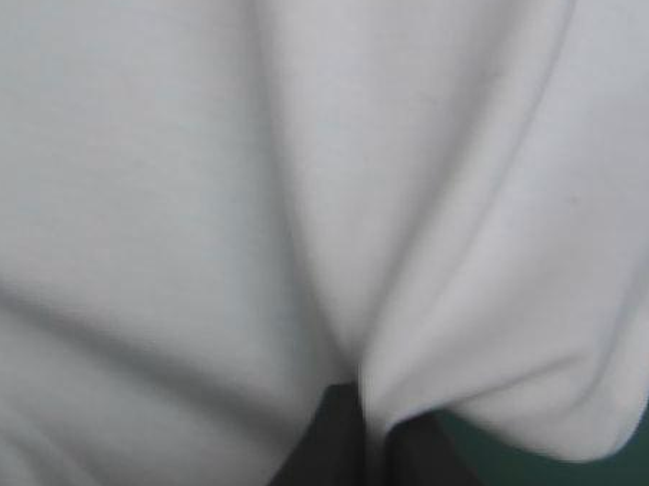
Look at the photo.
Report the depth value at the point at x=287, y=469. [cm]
about 9.0 centimetres
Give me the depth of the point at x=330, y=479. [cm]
about 8.7 centimetres
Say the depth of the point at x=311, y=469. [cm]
about 9.0 centimetres
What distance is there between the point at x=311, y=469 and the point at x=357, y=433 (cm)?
about 1.3 centimetres
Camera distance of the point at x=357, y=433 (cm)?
about 10.1 centimetres
